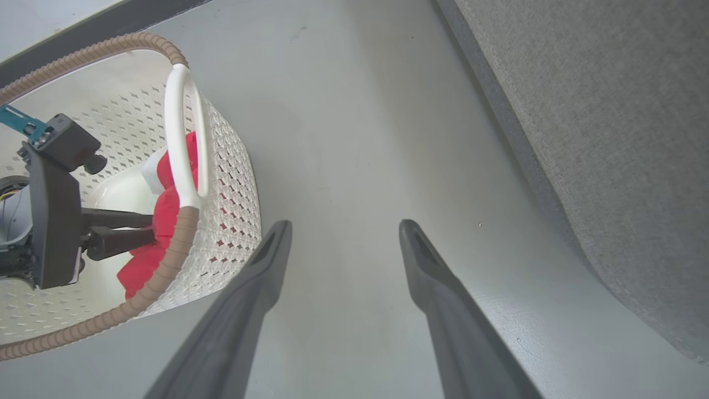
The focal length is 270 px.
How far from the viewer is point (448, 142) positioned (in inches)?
12.11

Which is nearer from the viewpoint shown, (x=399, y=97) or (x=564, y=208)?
(x=564, y=208)

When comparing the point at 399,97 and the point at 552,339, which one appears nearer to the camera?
the point at 552,339

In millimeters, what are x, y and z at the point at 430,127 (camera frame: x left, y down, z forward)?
(-86, -108, 315)

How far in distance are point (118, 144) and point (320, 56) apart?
27.7cm

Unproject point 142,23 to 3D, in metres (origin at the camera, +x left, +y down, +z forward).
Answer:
(0.350, -0.321, 0.425)

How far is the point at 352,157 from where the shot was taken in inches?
12.73

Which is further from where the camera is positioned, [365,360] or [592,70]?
[365,360]

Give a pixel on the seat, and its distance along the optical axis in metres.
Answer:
(609, 111), 0.116 metres

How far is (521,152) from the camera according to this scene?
0.202m

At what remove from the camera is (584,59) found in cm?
12.0

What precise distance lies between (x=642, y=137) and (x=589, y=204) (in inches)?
1.79

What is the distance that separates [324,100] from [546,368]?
375 millimetres

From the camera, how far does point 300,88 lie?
35.6 cm

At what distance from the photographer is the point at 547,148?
0.530 feet

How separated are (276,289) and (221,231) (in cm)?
13.8

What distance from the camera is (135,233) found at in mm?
228

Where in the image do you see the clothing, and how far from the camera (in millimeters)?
(165, 222), 238 millimeters

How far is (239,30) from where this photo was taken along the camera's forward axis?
0.394 m
